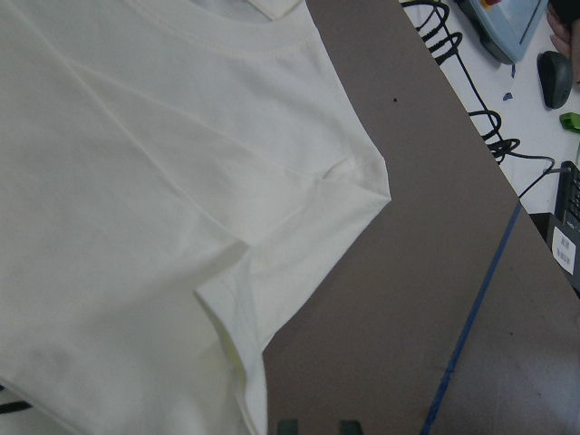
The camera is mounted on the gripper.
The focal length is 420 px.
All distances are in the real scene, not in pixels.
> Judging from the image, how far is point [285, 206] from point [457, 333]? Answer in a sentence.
The actual distance between point [285, 206] and point [457, 333] is close to 22.7 centimetres.
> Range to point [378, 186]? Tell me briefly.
The camera sees point [378, 186] at a depth of 34.9 centimetres.
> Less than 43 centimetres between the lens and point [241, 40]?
Yep.
